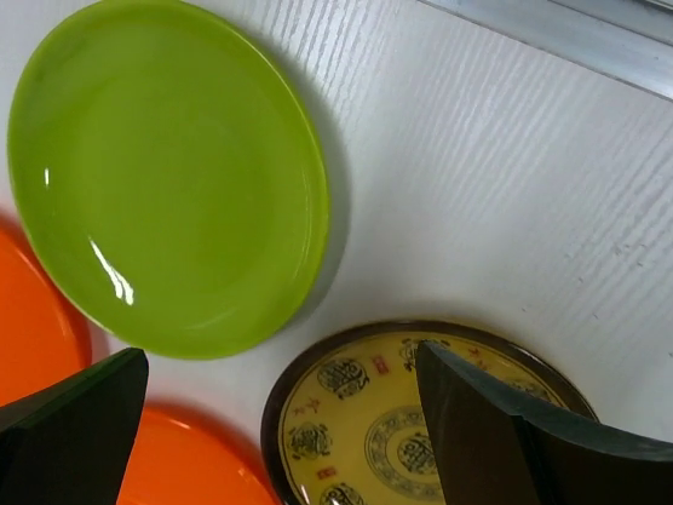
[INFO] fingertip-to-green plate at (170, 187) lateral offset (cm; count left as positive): 5.1
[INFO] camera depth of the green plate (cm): 21.2
